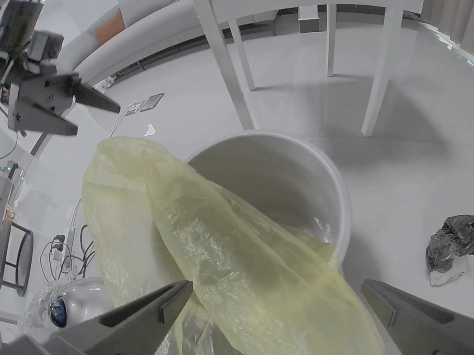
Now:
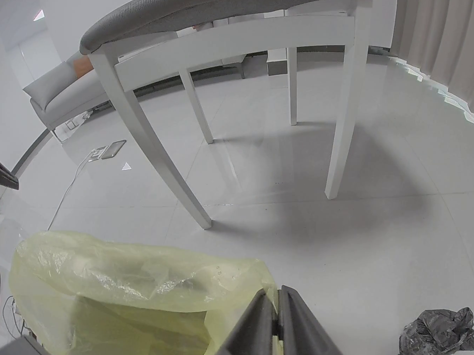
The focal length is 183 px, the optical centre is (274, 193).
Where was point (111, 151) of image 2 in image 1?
[150, 104]
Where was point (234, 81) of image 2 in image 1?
[266, 38]
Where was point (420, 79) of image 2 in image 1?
[450, 47]
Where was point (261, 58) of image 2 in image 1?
[291, 17]
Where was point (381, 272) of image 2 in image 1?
[409, 197]
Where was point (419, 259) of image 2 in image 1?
[441, 192]
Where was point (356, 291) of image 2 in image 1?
[389, 209]
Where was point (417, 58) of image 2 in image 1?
[448, 27]
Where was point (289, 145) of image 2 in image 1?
[327, 92]
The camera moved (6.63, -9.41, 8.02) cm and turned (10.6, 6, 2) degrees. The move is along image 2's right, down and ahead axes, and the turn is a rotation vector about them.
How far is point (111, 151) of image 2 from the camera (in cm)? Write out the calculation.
Match in image 1: (150, 104)
Lens distortion: too large to triangulate
Depth by eye ≈ 76.2 cm
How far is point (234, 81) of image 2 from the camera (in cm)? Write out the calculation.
Match in image 1: (266, 38)
Lens distortion: too large to triangulate
Depth by eye ≈ 110.0 cm
